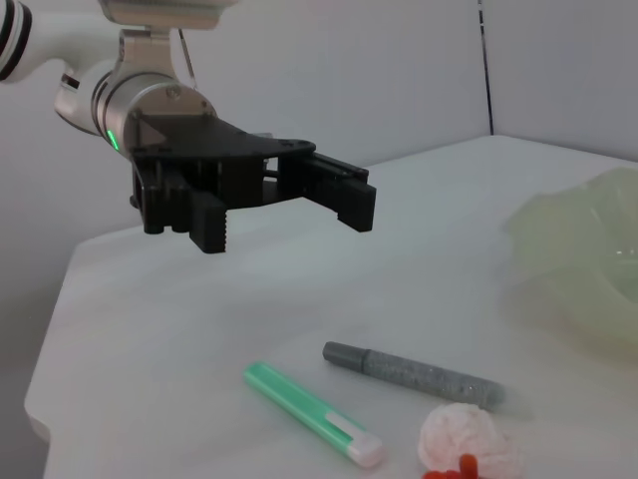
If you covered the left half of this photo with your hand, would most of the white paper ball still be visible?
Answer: yes
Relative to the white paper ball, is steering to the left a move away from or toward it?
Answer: away from
